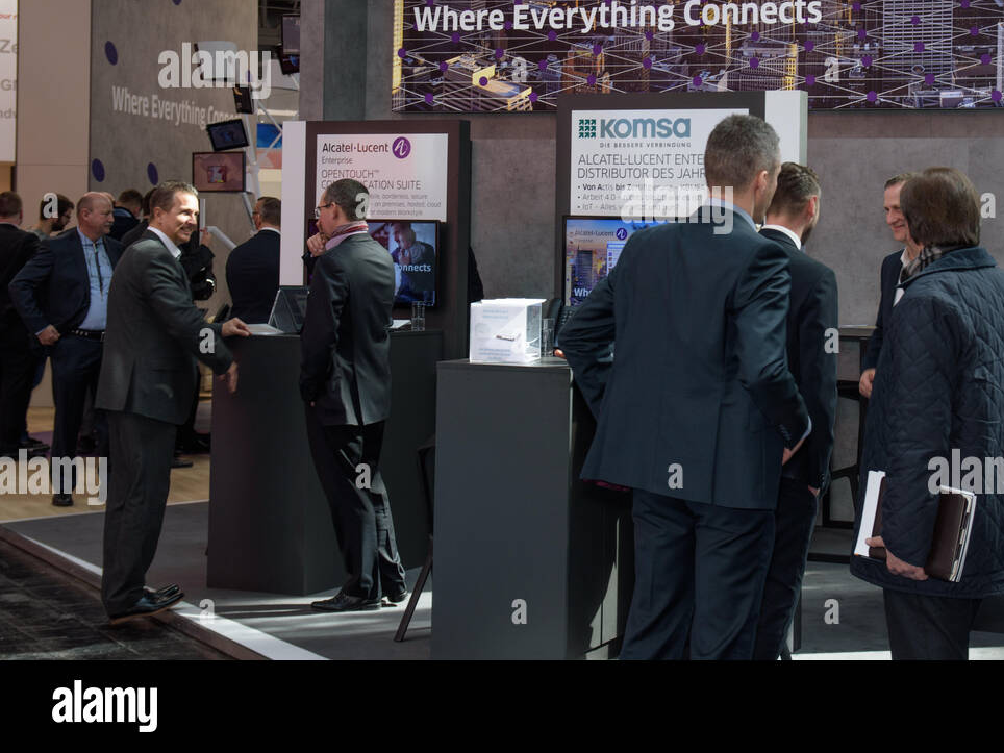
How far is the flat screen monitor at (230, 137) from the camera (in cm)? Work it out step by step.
Opposite edges: (208, 139), (247, 132)
Actual size ≈ 27.1 cm
Apparent size = sqrt((247 - 208)^2 + (139 - 132)^2) = 40 px
Focal length ≈ 1330 px
Depth = focal length * actual size / apparent size = 1330 * 27.1 / 40 = 901.1 cm
